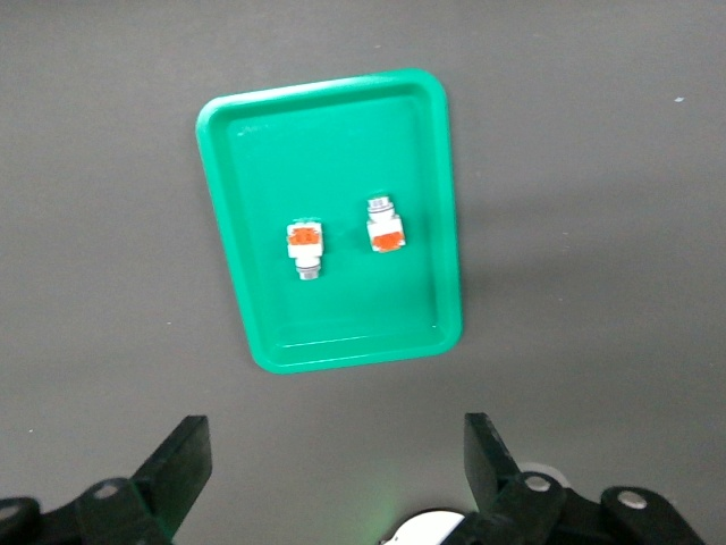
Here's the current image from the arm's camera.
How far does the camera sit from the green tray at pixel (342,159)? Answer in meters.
Roughly 0.50 m.

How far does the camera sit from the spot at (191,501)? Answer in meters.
Roughly 0.13 m.

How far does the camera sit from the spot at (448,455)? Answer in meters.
Roughly 0.64 m.

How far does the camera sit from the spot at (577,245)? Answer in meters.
Roughly 0.53 m.

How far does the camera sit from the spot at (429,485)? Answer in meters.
Roughly 0.66 m.

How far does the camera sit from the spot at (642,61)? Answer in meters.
Roughly 0.47 m.

